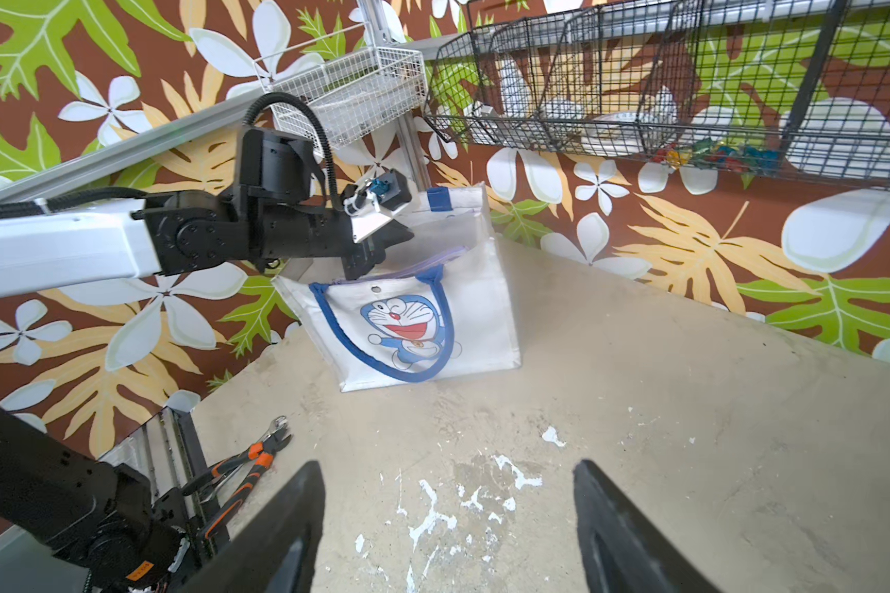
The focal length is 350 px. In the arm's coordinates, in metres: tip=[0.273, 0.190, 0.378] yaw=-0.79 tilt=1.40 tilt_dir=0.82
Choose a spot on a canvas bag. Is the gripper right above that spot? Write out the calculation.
Canvas bag: pixel (488, 307)
Where the gripper would land: below the image
Error right in the image ≈ 0.003 m
Error up in the image ≈ 0.328 m
Image right, in the arm's axes = (cos(yaw), sin(yaw)) = (cos(-0.79), sin(-0.79)) = (0.704, -0.710)
Image up, in the arm's axes = (-sin(yaw), cos(yaw)) = (0.710, 0.704)
Move = error right * image right + error up * image up = 0.003 * (0.704, -0.710) + 0.328 * (0.710, 0.704) = (0.235, 0.229) m
Target = tip + move = (0.273, 0.190) + (0.235, 0.229) = (0.508, 0.419) m
Distance to move = sqrt(0.235^2 + 0.229^2) = 0.328 m
Lined up (within 0.02 m)? 0.328 >= 0.02, so no
